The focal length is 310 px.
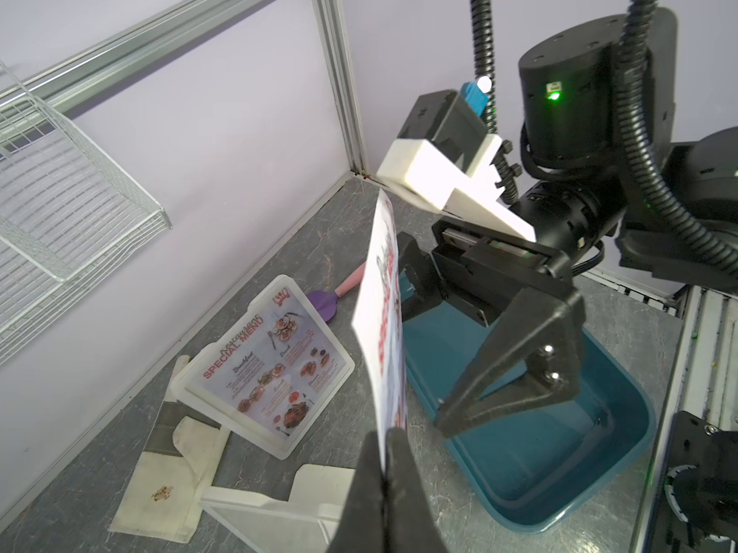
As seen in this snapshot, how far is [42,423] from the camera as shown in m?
0.501

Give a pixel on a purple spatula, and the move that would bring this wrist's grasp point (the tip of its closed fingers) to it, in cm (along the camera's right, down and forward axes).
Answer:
(330, 298), offset (-7.7, -1.0, 50.8)

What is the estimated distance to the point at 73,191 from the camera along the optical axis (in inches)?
16.78

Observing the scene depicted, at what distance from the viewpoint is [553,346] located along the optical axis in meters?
0.135

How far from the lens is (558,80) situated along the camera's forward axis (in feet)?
0.469

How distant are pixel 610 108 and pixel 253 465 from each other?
0.557 m

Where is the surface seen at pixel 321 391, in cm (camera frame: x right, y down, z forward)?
(-7.2, 16.6, 48.6)

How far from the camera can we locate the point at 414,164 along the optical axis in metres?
0.126

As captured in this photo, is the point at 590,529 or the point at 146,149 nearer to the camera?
the point at 590,529

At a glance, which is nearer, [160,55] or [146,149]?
[160,55]

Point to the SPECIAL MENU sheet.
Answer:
(383, 312)

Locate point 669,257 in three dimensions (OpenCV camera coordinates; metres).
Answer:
(0.145, -0.009, 0.145)

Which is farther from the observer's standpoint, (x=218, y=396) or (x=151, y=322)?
(x=151, y=322)

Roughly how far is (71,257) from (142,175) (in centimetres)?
14.4

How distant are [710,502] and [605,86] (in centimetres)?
40.3

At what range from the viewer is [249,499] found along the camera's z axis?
0.877 feet

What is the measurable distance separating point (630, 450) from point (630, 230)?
0.332 metres

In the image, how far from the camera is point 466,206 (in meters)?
0.154

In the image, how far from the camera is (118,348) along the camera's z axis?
1.801 ft
